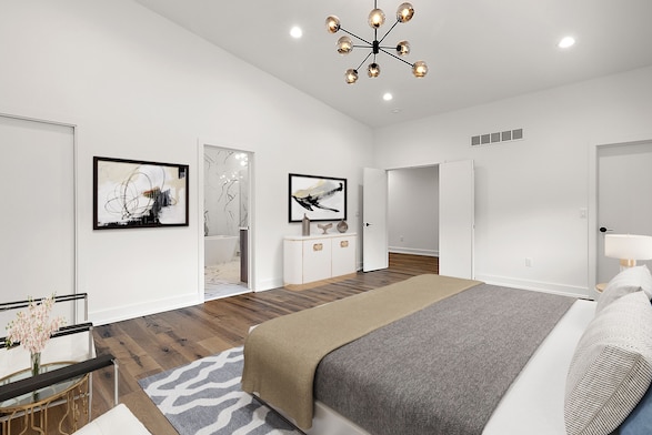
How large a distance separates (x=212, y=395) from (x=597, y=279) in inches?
191

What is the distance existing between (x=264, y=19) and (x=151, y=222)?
8.83ft

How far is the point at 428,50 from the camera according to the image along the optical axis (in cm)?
389

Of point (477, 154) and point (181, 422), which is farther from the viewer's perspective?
point (477, 154)

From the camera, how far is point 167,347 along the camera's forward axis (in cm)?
295

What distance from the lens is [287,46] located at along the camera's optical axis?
419cm

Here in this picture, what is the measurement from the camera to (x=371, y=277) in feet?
19.0

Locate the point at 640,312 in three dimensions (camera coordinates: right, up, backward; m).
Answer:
(1.24, -0.37, -1.28)

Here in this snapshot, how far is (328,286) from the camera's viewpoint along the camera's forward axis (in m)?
5.17

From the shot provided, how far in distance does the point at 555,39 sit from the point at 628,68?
4.21 ft

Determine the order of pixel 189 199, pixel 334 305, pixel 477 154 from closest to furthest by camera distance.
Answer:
pixel 334 305
pixel 189 199
pixel 477 154

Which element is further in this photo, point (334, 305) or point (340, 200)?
point (340, 200)

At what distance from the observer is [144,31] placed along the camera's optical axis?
12.4 feet

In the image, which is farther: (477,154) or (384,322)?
(477,154)

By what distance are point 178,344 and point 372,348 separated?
2142 mm

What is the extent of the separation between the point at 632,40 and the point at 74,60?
5.77 m

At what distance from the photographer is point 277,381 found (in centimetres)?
171

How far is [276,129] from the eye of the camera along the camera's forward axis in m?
5.06

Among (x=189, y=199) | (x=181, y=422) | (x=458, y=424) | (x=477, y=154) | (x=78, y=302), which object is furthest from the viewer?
(x=477, y=154)

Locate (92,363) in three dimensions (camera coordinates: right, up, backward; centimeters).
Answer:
(-94, -59, -136)

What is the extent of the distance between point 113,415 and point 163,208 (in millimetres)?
3064

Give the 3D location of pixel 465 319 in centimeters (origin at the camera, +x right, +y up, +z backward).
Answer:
(87, -63, -203)

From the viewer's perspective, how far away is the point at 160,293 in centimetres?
397
